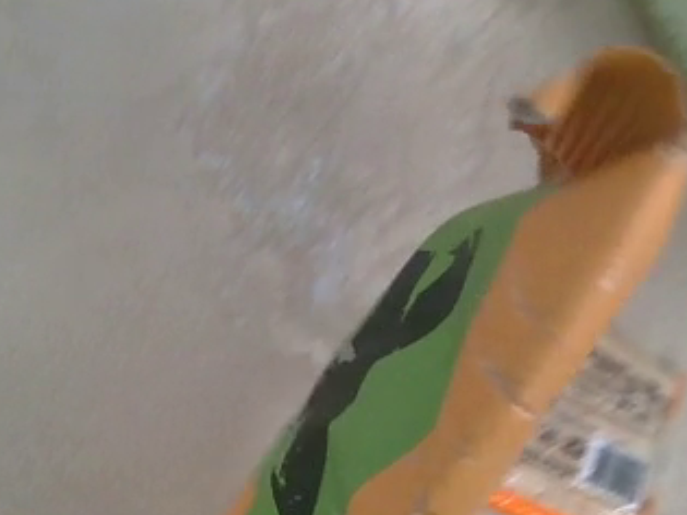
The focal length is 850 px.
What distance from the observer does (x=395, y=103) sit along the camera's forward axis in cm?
31.6

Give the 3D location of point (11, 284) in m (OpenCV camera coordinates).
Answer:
(-0.103, 0.009, 0.269)

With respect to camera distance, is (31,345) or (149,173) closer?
(31,345)

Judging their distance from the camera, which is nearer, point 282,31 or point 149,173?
point 149,173

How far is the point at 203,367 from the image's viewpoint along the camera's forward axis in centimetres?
27.7

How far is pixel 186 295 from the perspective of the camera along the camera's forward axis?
0.28m

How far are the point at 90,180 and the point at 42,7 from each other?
6.2 cm

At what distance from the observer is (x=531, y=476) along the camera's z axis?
286 millimetres

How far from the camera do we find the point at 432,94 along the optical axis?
320mm

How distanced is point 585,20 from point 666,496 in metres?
0.19

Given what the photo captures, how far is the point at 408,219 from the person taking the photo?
306 millimetres

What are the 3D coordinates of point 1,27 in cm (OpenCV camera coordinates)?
(-11.2, -7.5, 28.7)

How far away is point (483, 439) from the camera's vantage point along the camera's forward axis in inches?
3.65

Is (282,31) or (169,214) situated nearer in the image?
(169,214)

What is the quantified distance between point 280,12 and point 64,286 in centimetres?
12.5

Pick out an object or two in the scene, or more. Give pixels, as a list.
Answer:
- big orange packet [493, 361]

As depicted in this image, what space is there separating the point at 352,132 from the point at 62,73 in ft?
0.33

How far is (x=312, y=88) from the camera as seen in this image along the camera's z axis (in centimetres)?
30.9
